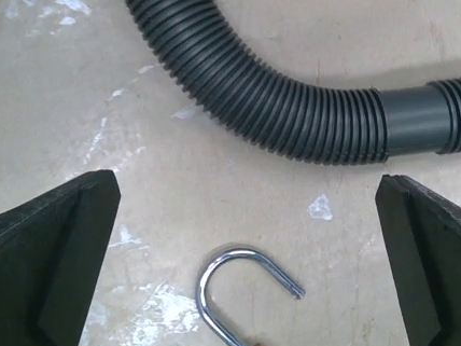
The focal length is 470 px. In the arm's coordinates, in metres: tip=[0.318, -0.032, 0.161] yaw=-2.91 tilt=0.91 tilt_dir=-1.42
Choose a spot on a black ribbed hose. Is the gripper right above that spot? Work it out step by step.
Black ribbed hose: pixel (312, 124)
Spot straight below the gripper: (232, 158)
Offset right in the image: about 0.044 m
Offset up in the image: about 0.021 m
Image right, in the arm's axes = (cos(yaw), sin(yaw)) = (cos(-2.91), sin(-2.91)) = (-0.973, -0.230)
Image up, in the arm's axes = (-sin(yaw), cos(yaw)) = (0.230, -0.973)
Move = offset right * image right + offset up * image up = 0.044 * (-0.973, -0.230) + 0.021 * (0.230, -0.973) = (-0.038, -0.031) m
Goal = tip + move = (0.318, -0.032) + (-0.038, -0.031) = (0.280, -0.063) m
Length of the move = sqrt((-0.038)^2 + (-0.031)^2) = 0.049 m
Lined up (within 0.02 m)? 0.049 >= 0.02, so no
